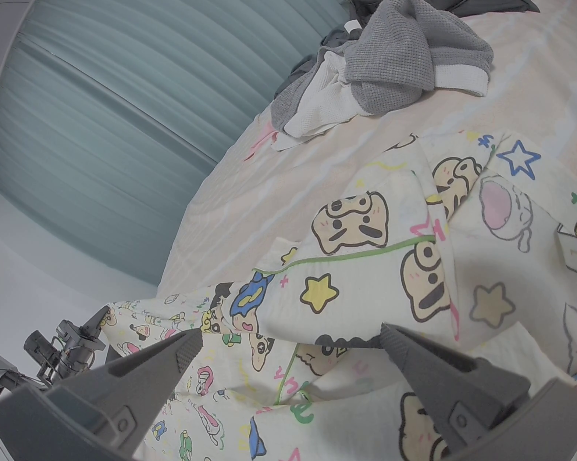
Looking at the surface at (x=213, y=125) and the surface at (x=264, y=238), what sits nearer the lens is the surface at (x=264, y=238).
Between the surface at (x=276, y=211) and the surface at (x=242, y=143), the one that lies farther from the camera is the surface at (x=242, y=143).
The surface at (x=385, y=350) sits 7.9 cm from the camera.
The real-world distance between the surface at (x=242, y=143) and the surface at (x=311, y=161) is approximately 67.8 cm.
The camera's distance to the surface at (x=311, y=161) is greater than its distance to the surface at (x=225, y=356) by 7.7 cm.
The 3D distance between the surface at (x=225, y=356) and the surface at (x=385, y=350) comes to 16.6 cm.
